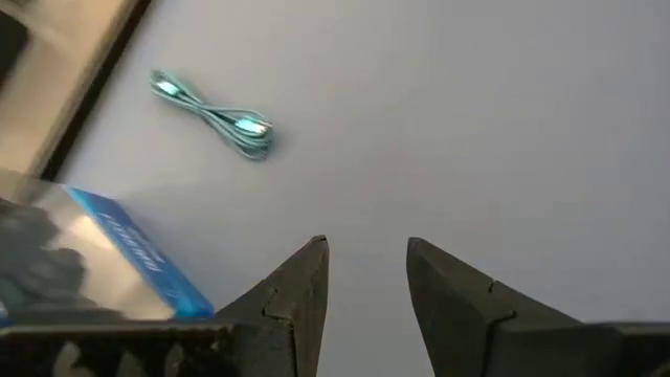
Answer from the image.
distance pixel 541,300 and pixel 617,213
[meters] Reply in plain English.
0.07 m

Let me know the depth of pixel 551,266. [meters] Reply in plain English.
Looks like 0.22 m.

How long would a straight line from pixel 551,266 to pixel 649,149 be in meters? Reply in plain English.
About 0.10 m.

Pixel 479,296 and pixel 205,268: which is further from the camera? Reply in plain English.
Pixel 205,268, by depth.

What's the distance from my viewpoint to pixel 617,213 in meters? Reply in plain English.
It's 0.21 m away.

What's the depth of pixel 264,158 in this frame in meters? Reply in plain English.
Around 0.30 m.

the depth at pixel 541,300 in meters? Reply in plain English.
Roughly 0.21 m.

